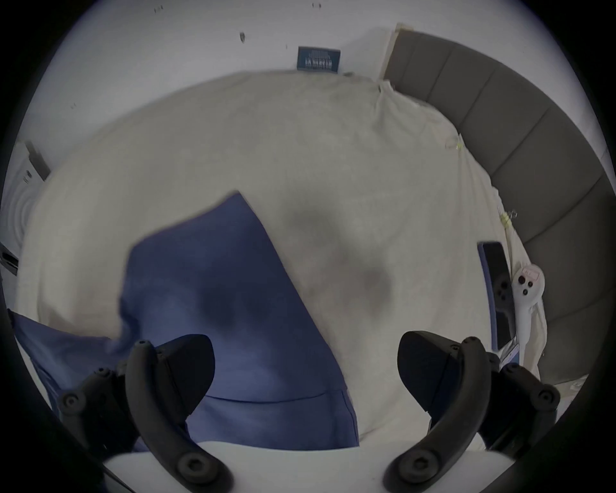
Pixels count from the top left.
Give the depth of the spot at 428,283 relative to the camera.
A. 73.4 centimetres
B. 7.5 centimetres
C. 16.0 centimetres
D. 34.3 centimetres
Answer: C
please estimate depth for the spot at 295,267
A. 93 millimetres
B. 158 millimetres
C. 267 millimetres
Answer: B
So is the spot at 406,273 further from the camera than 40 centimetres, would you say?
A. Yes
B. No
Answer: B
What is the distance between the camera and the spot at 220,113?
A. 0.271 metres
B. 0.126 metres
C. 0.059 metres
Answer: A
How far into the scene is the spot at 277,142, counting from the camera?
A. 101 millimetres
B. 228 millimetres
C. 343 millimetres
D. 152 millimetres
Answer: B
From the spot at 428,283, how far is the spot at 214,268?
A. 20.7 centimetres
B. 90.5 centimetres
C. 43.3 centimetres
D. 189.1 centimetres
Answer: A
